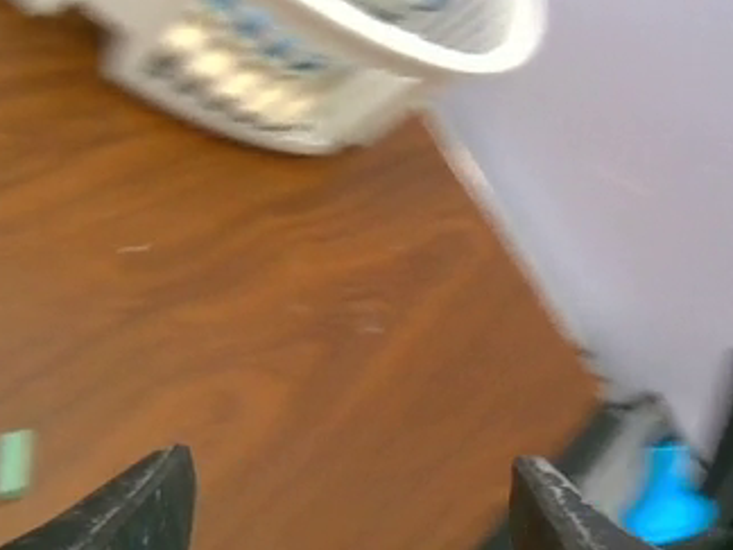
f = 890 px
- After going 8 centimetres forward, am I still short of the green cap?
(A) No (B) Yes
- (B) Yes
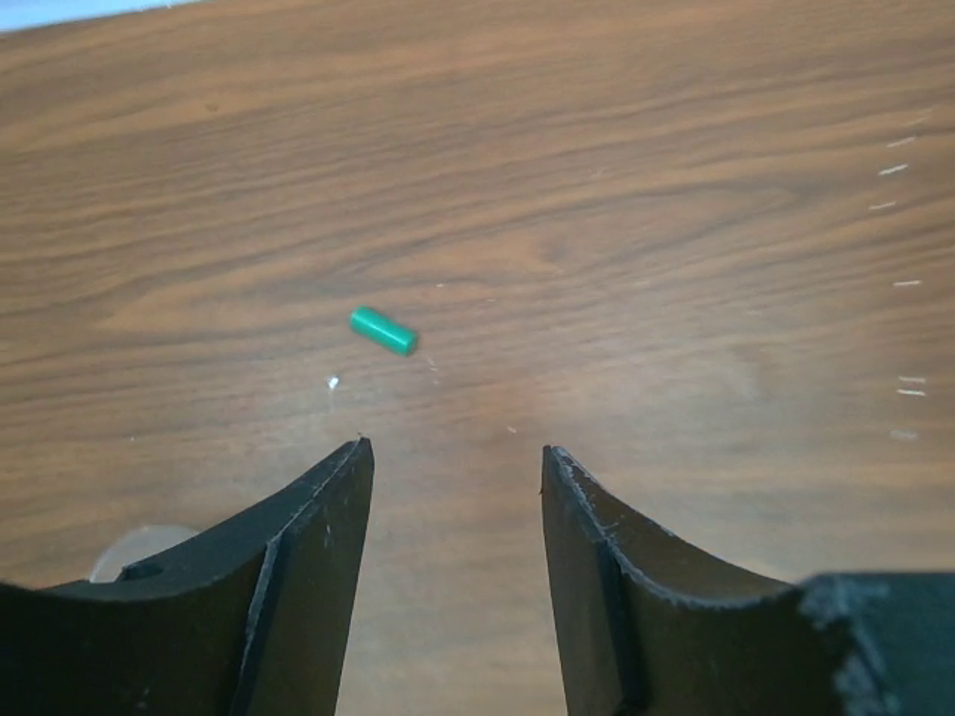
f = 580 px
- After going 6 centimetres forward, am I still short of the little green cap?
(A) Yes (B) No
- (A) Yes
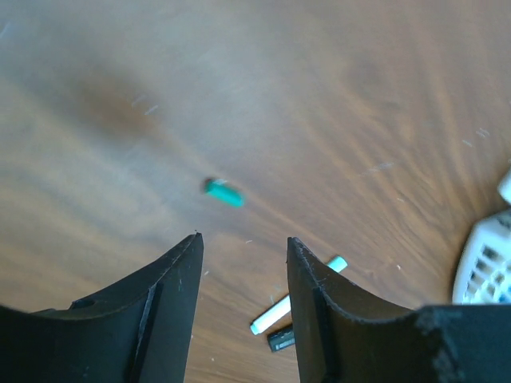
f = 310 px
- After going 19 centimetres forward, am I still short of the loose green cap @ (223, 192)?
(A) No (B) Yes
- (A) No
